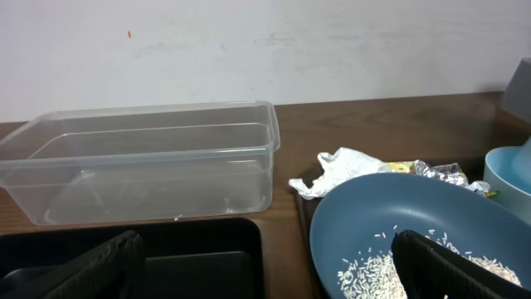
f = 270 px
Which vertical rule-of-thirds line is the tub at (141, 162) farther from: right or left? right
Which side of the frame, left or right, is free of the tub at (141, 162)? right
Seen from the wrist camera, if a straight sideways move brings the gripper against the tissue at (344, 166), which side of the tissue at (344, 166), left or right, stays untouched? right
